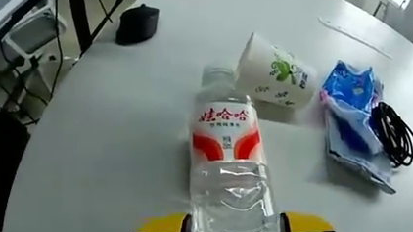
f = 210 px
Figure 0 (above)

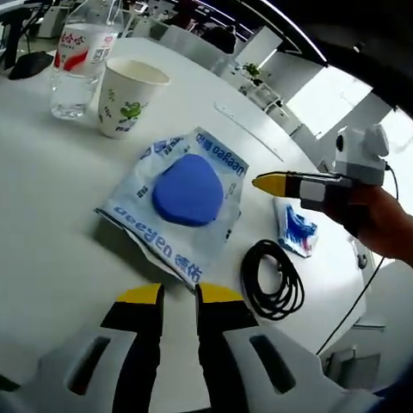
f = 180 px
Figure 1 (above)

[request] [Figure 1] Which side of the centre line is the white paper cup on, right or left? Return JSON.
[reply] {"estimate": "left"}
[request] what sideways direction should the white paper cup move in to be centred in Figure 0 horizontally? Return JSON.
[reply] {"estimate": "left"}
